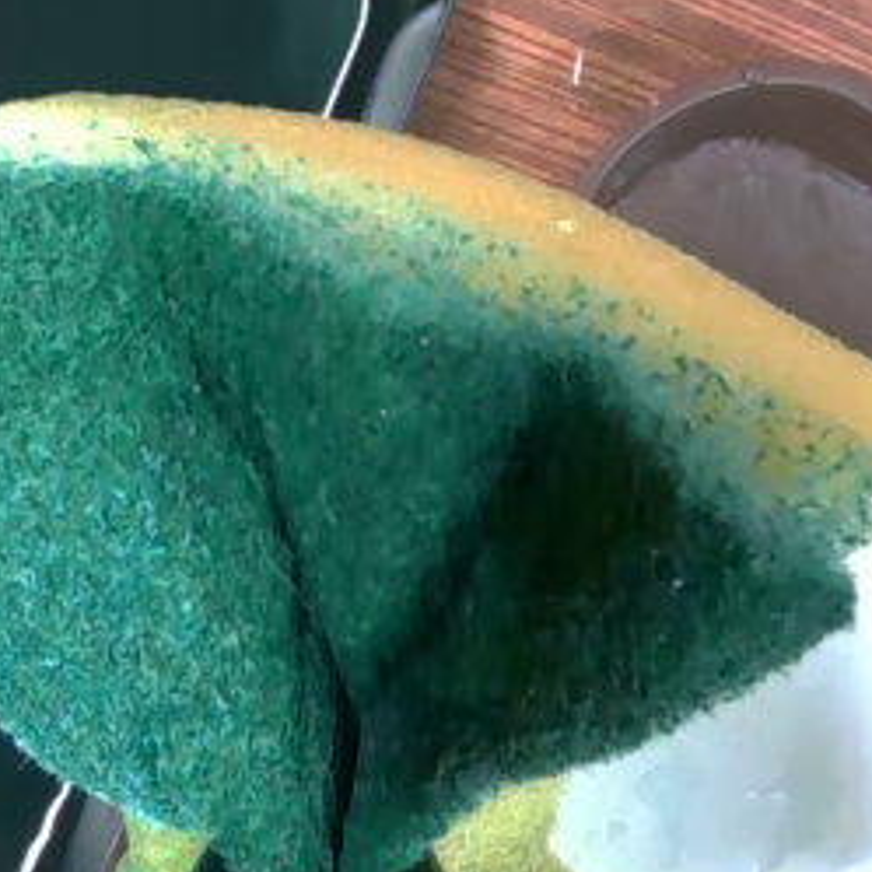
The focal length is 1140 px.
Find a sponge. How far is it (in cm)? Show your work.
Pixel: (348, 446)
Endpoints: (13, 106), (610, 751)
Size in pixels = √((610 − 13)² + (751 − 106)²) = 879 px
True size ≈ 5.7 cm
Distance from the camera = focal length × true size / size in pixels = 1140 × 5.7 / 879 = 7.4 cm
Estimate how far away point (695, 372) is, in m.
0.07
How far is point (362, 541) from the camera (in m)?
0.08
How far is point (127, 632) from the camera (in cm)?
7.8
